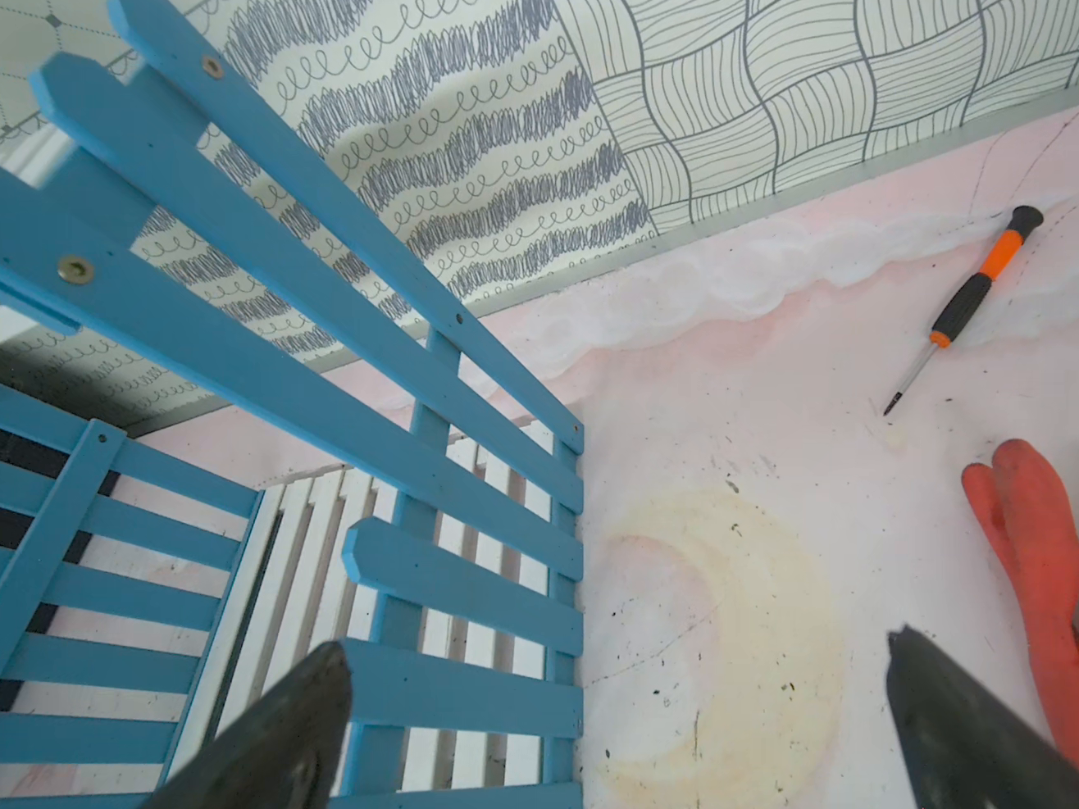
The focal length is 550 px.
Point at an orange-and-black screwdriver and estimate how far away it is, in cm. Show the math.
Location: (966, 300)
Edge pixels: (883, 412), (1034, 208)
Span in pixels = √((1034 - 883)² + (412 - 208)²) = 254 px
True span ≈ 14.2 cm
Depth = focal length · true span / span in pixels = 550 · 14.2 / 254 = 30.7 cm
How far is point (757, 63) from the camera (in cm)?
36.2
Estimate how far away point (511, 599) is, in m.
0.26
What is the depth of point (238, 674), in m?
0.37
